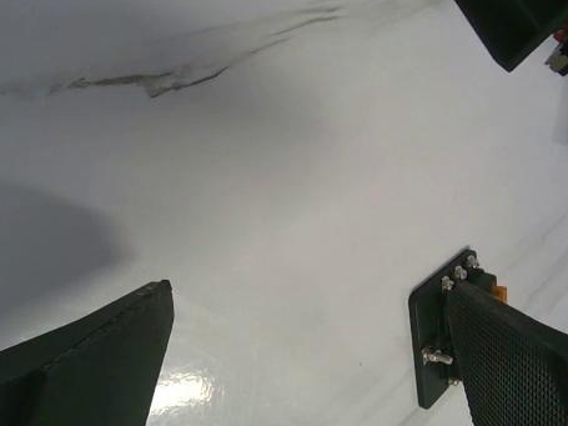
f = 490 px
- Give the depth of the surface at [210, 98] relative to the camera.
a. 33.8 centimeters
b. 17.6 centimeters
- b
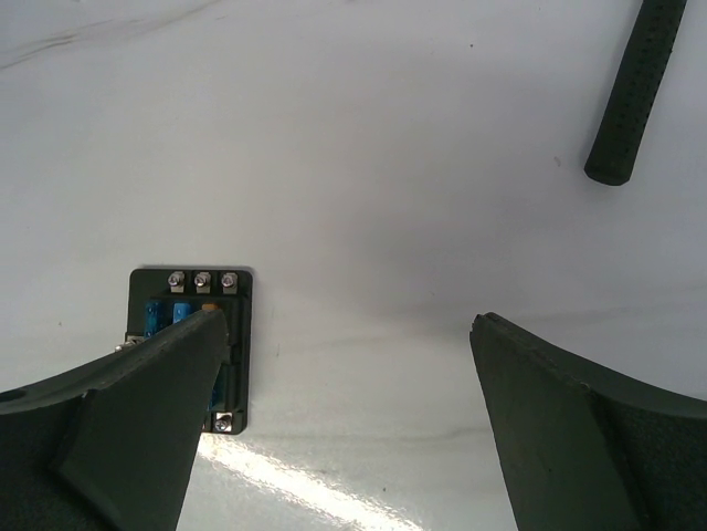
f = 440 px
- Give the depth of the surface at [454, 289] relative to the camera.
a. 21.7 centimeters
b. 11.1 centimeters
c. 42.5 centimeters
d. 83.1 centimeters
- a
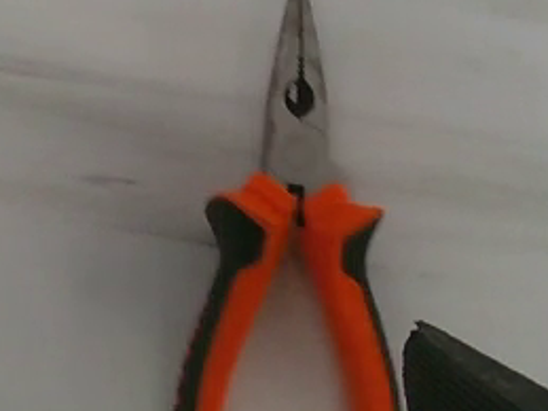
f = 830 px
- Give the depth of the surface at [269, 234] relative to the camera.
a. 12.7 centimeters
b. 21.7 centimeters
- b
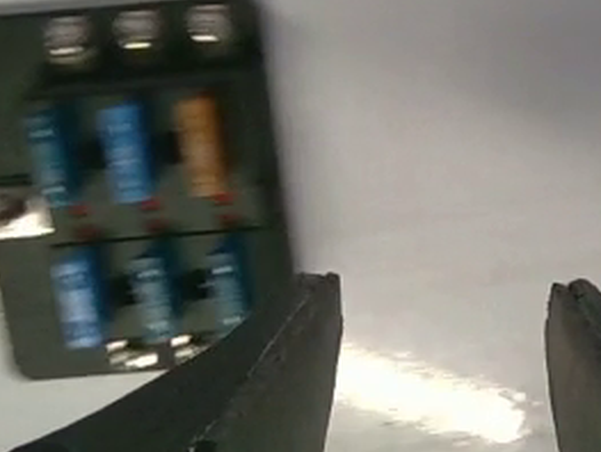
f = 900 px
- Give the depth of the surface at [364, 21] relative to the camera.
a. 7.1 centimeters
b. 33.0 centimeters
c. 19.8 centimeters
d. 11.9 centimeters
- c
